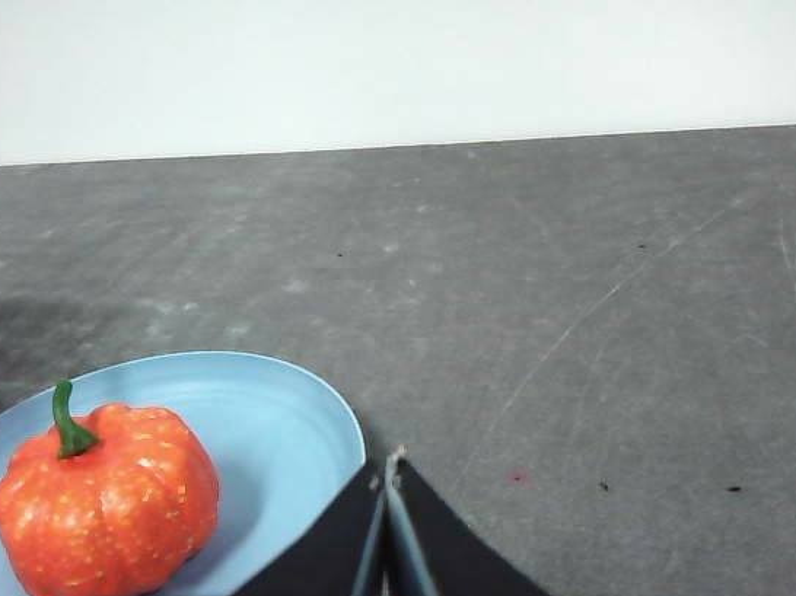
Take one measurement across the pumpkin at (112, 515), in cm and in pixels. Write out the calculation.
Real size ≈ 5.6 cm
Edge pixels: (85, 452), (145, 591)
Size in pixels = √((145 - 85)² + (591 - 452)²) = 151 px
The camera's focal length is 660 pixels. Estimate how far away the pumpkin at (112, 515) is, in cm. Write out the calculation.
Distance = focal length × real size / size in pixels = 660 × 5.6 / 151 = 24.5 cm
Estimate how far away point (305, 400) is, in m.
0.331
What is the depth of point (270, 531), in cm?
28.0
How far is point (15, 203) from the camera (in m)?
0.686
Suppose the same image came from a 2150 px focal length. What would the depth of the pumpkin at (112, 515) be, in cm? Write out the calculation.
Distance = focal length × real size / size in pixels = 2150 × 5.6 / 151 = 79.7 cm
